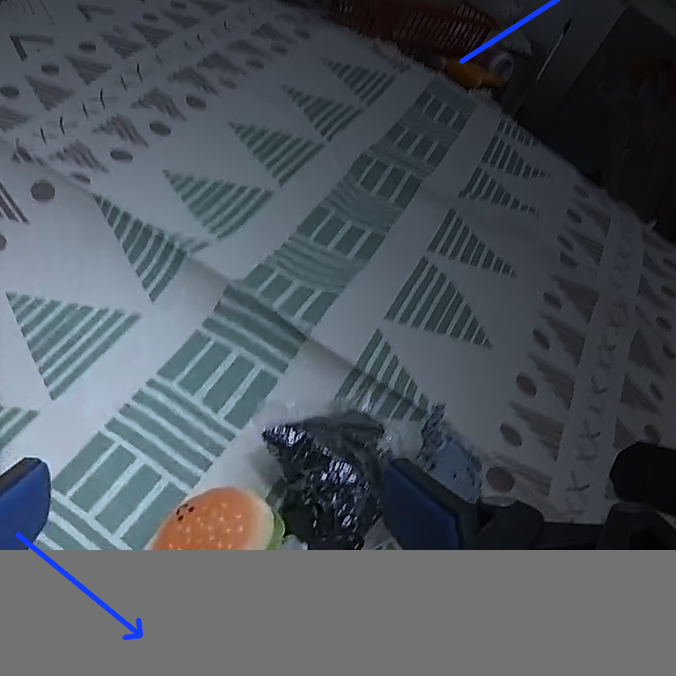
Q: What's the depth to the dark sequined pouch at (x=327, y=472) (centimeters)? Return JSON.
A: {"answer_cm": 25.8}
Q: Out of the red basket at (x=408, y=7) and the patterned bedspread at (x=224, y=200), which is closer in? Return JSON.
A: {"answer": "patterned bedspread"}
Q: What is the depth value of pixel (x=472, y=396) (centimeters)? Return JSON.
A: {"answer_cm": 35.7}
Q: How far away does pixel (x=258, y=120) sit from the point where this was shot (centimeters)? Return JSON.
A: {"answer_cm": 48.3}
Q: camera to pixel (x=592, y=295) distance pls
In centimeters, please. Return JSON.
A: {"answer_cm": 46.9}
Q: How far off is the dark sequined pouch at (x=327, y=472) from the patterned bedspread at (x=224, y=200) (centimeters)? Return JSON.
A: {"answer_cm": 22.0}
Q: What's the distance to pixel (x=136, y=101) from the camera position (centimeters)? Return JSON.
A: {"answer_cm": 45.9}
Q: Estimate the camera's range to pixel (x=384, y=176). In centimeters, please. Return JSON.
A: {"answer_cm": 48.0}
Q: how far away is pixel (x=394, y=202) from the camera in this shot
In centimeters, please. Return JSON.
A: {"answer_cm": 46.2}
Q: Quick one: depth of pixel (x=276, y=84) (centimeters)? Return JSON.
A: {"answer_cm": 52.7}
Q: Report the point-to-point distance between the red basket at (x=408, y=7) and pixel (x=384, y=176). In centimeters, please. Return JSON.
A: {"answer_cm": 26.7}
